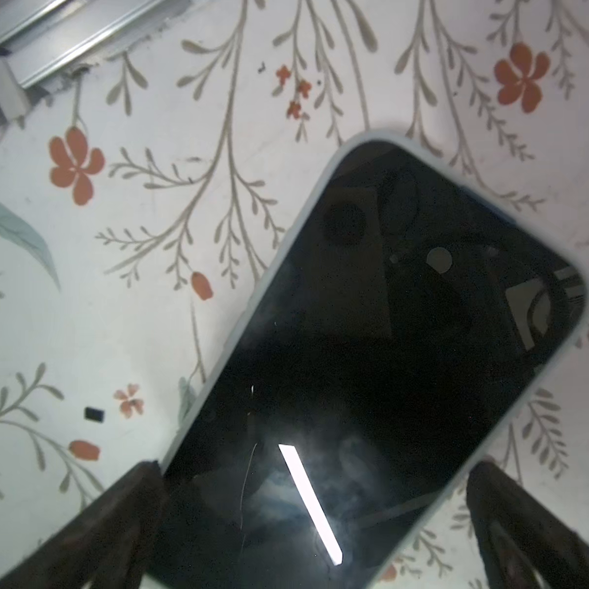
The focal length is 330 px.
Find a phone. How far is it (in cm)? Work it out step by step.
Location: (416, 307)
Edge pixels: (236, 327), (457, 481)
Span in the image = √((457 - 236)² + (481 - 327)²) = 269 px
Real span ≈ 7.3 cm
Distance from the camera = focal length · real span / span in the image = 330 · 7.3 / 269 = 9.0 cm
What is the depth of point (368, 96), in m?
0.086
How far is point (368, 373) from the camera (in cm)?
8.8
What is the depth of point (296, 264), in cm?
8.4
